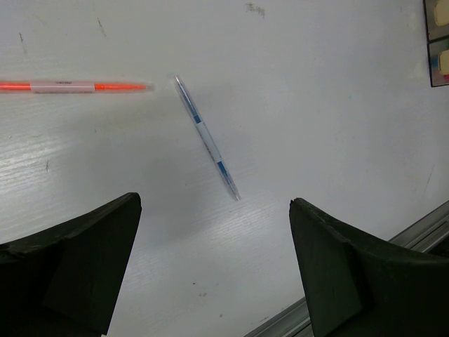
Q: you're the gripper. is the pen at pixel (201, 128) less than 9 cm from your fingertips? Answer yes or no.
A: no
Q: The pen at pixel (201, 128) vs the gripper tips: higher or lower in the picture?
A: higher
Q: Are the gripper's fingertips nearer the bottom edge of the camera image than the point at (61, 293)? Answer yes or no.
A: no
